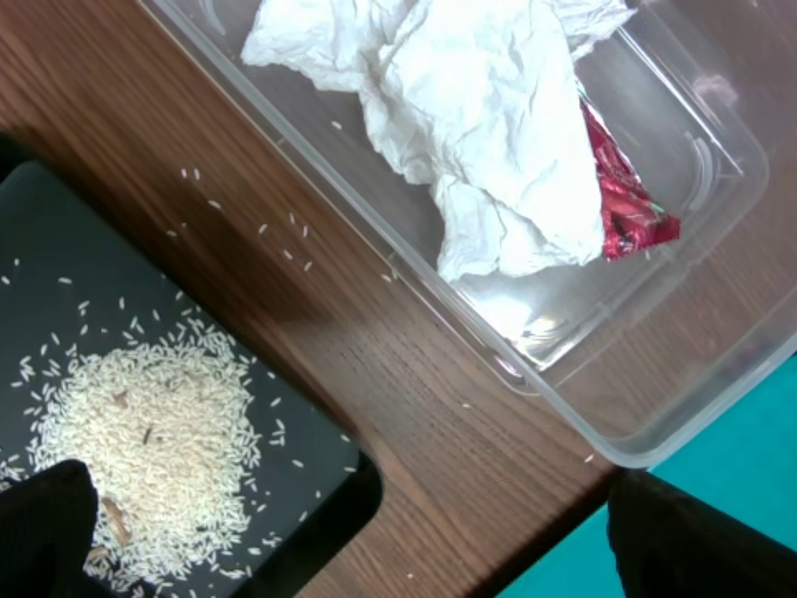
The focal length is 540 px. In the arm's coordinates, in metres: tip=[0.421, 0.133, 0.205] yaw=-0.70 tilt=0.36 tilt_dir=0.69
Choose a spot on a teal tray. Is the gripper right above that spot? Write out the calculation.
Teal tray: pixel (782, 464)
Spot straight below the gripper: (328, 321)
Error right in the image ≈ 0.276 m
Error up in the image ≈ -0.085 m
Image right, in the arm's axes = (cos(yaw), sin(yaw)) = (cos(-0.70), sin(-0.70)) = (0.765, -0.644)
Image up, in the arm's axes = (-sin(yaw), cos(yaw)) = (0.644, 0.765)
Move = error right × image right + error up × image up = 0.276 × (0.765, -0.644) + (-0.085) × (0.644, 0.765) = (0.156, -0.243) m
Target = tip + move = (0.421, 0.133) + (0.156, -0.243) = (0.577, -0.110) m
Distance to move = √(0.156² + (-0.243)²) = 0.289 m
Lined up (within 0.02 m)? 0.289 ≥ 0.02, so no
